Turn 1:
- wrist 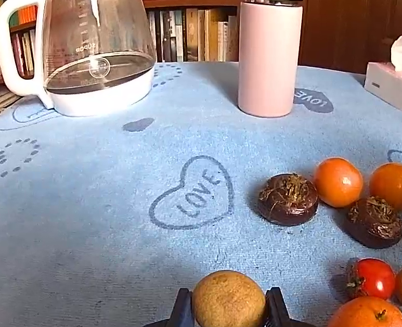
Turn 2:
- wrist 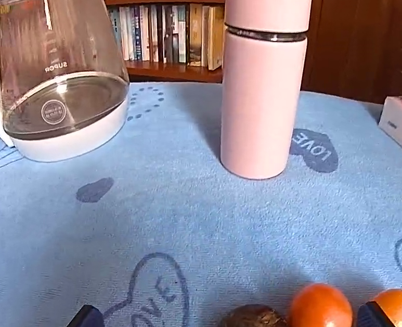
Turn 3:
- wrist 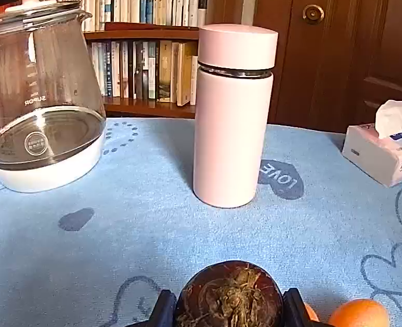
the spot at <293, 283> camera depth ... 8.5 in
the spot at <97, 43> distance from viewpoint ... 42.4 in
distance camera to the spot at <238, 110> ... 9.9 in
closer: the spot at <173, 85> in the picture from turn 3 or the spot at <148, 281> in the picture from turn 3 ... the spot at <148, 281> in the picture from turn 3
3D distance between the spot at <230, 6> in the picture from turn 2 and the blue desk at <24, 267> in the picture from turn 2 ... 9.2 in
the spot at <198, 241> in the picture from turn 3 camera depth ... 9.9 in
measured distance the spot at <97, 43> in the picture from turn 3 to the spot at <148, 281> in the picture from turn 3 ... 42.1 in
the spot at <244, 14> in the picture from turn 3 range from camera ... 41.1 in
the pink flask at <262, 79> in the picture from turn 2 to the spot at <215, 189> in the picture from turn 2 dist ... 3.8 in
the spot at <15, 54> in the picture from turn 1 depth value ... 54.1 in
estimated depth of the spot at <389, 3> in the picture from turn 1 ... 35.4 in
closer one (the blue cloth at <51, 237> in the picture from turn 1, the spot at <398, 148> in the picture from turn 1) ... the blue cloth at <51, 237> in the picture from turn 1
